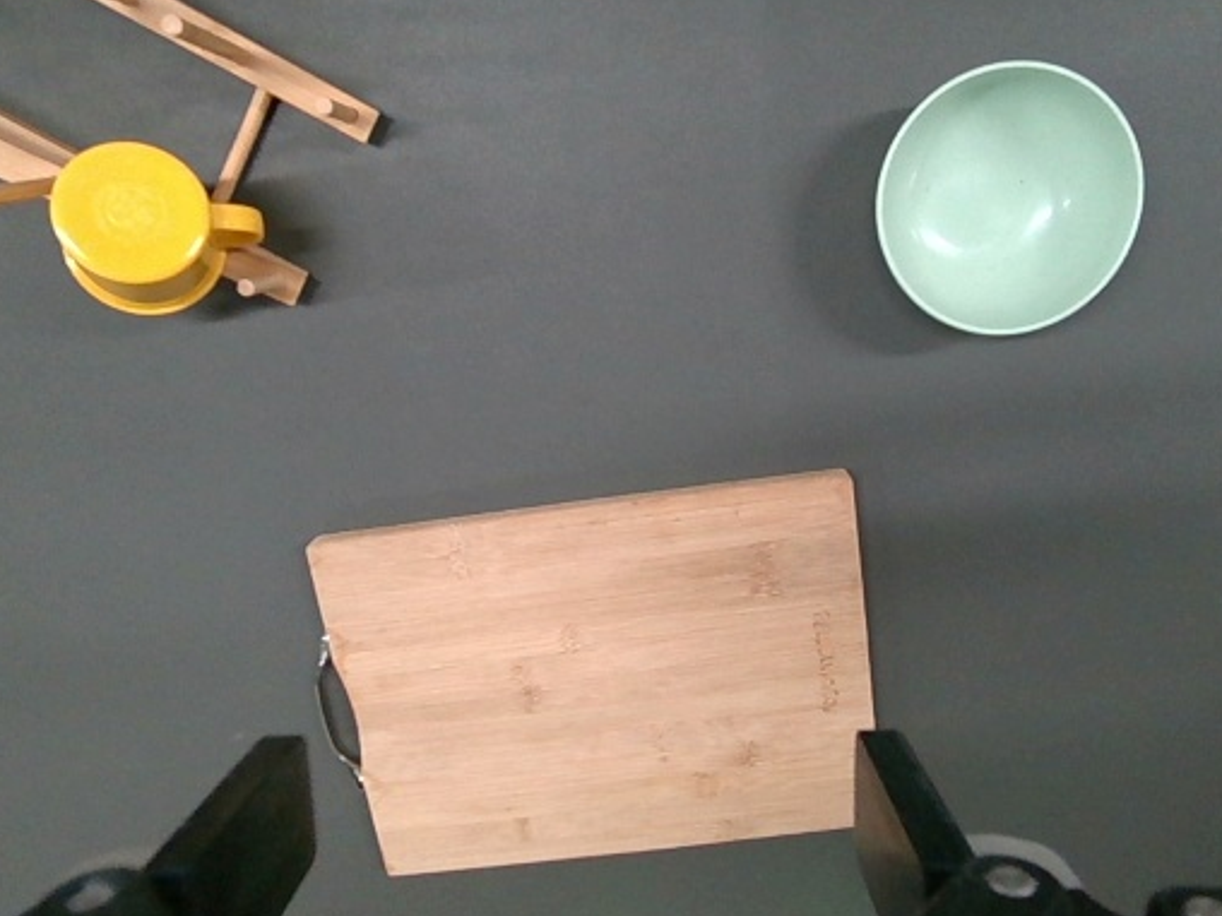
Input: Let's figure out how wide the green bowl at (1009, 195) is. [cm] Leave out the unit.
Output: 13.4
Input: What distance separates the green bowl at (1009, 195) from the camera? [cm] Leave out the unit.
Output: 51.3
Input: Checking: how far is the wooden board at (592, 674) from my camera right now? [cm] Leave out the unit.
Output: 58.2
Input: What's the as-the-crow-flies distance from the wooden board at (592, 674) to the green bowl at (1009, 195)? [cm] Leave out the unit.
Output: 37.2
